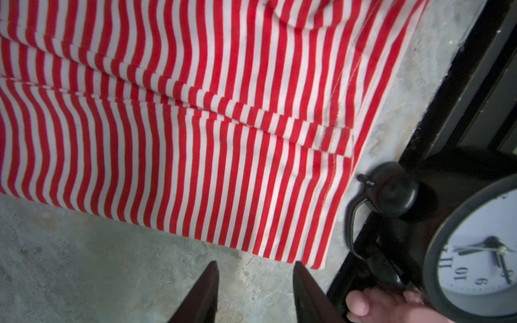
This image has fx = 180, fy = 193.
[request] Determine the lateral and vertical displacement of the end effector required to align it with the striped cloth seen at x=187, y=117 in the tool frame.
[reply] Left 1.7 inches and up 2.4 inches.
[request] Along the approach direction, how far is the striped cloth seen at x=187, y=117 past the fingertips?
[reply] 2.4 inches.
